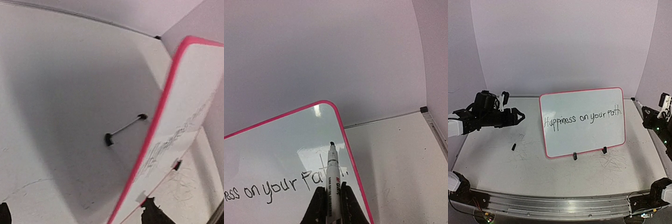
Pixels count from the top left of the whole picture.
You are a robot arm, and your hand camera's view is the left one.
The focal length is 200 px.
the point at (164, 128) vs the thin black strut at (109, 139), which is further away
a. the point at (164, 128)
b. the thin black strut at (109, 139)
b

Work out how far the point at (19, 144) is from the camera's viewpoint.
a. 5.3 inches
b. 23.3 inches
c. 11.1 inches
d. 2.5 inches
c

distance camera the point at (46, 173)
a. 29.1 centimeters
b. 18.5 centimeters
a

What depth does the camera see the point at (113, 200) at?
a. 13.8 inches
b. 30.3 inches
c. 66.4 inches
a

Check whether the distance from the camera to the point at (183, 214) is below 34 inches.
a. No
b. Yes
b

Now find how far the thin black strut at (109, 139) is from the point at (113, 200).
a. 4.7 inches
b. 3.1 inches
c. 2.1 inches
a

